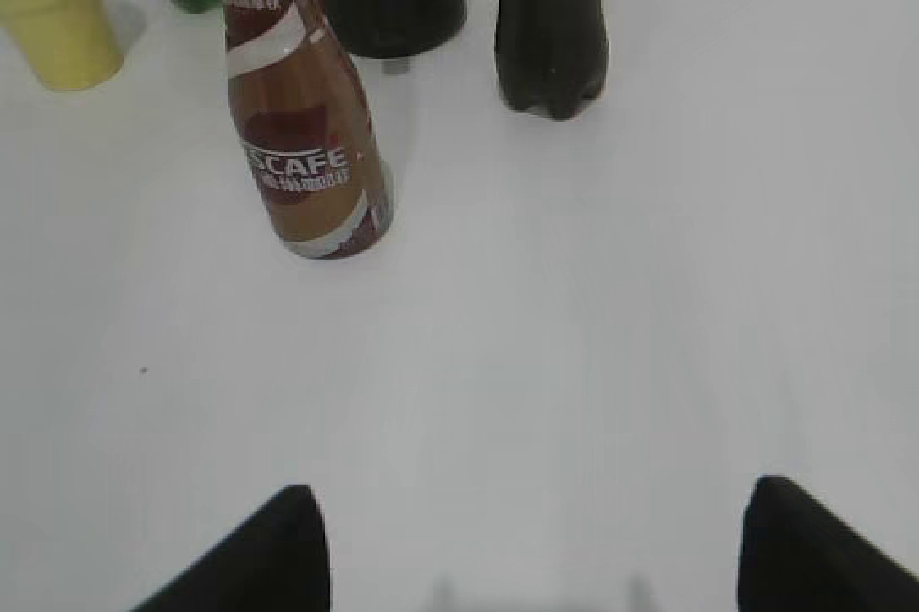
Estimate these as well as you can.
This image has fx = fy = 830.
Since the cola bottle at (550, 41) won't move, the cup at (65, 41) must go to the right in the image to meet it.
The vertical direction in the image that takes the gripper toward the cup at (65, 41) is up.
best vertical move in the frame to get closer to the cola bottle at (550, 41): up
